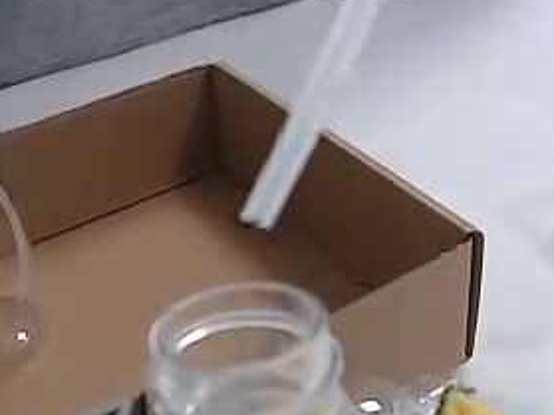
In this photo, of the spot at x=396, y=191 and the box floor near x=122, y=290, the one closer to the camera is the spot at x=396, y=191.
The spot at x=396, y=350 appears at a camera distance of 286 millimeters.
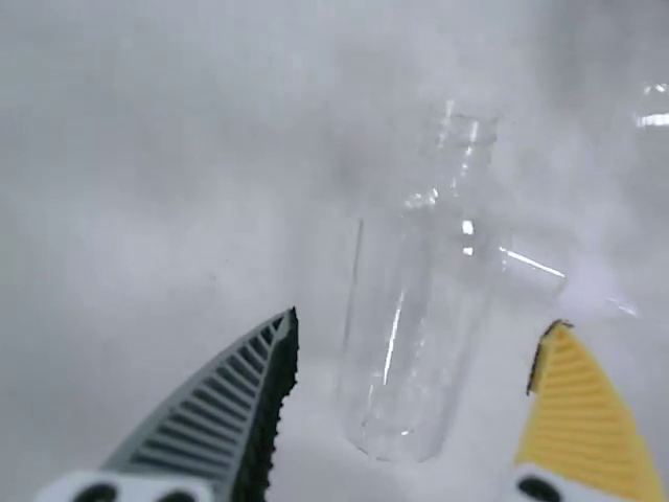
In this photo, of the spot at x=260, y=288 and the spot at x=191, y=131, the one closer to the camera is the spot at x=191, y=131.
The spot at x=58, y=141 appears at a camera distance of 144 millimeters.
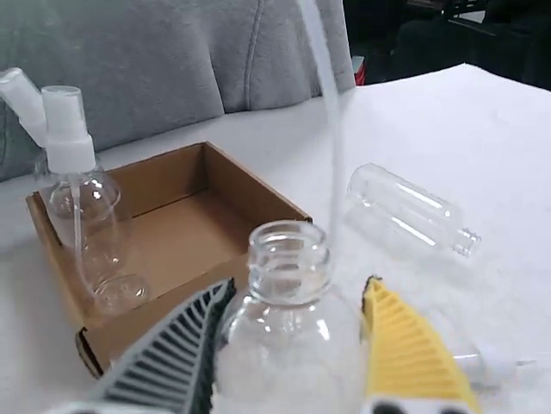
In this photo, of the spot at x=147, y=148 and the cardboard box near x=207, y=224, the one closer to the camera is the cardboard box near x=207, y=224.
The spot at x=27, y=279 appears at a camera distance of 297 millimeters.
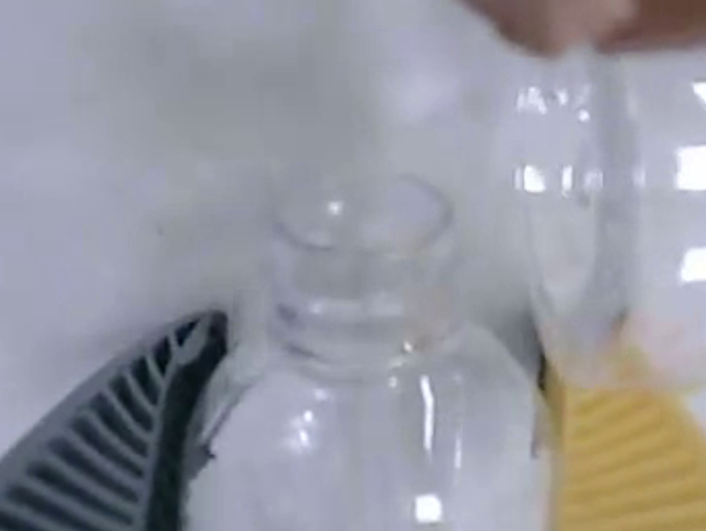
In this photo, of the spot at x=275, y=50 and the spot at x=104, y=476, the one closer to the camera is the spot at x=104, y=476.
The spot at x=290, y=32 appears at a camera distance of 121 millimeters.
